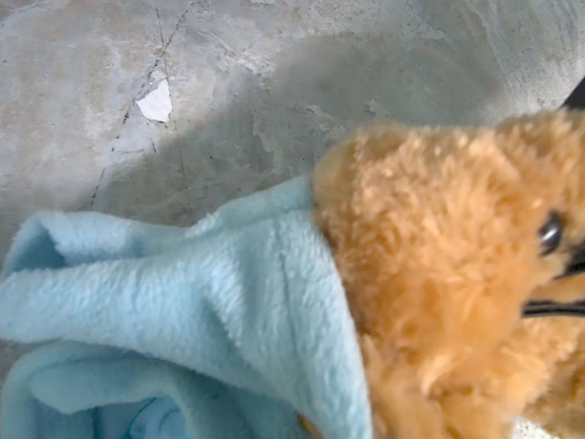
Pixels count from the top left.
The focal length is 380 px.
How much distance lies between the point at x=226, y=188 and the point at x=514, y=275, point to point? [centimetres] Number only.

14.1

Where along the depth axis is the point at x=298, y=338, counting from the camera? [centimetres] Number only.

7.8

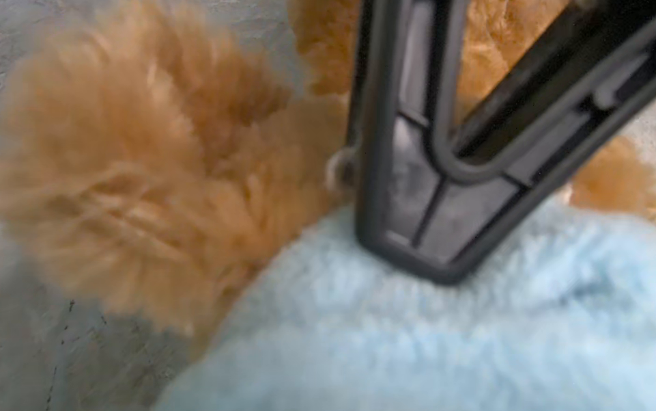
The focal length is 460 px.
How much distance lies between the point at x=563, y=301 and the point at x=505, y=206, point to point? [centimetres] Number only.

1.6

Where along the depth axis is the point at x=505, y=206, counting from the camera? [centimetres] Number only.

5.7

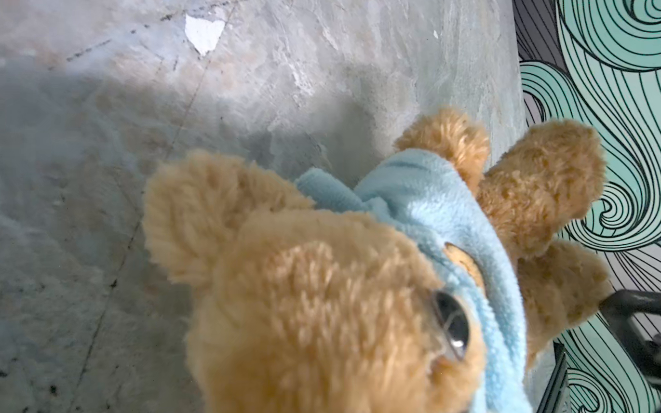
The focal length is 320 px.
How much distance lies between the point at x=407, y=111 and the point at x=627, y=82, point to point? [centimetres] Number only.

50.6

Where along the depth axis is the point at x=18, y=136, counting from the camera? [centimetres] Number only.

10.0

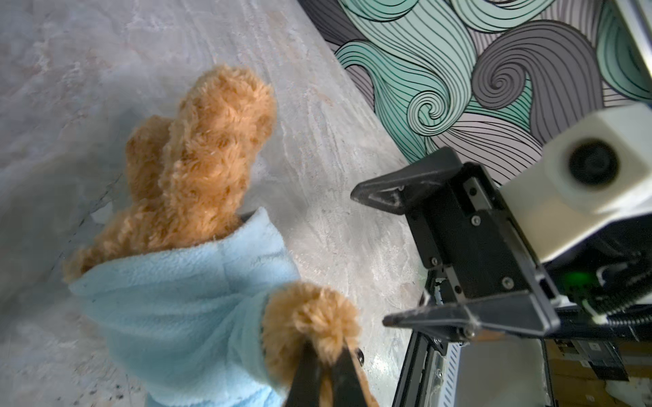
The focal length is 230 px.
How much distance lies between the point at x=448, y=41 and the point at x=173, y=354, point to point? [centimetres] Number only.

68.5

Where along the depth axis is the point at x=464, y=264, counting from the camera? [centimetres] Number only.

16.7

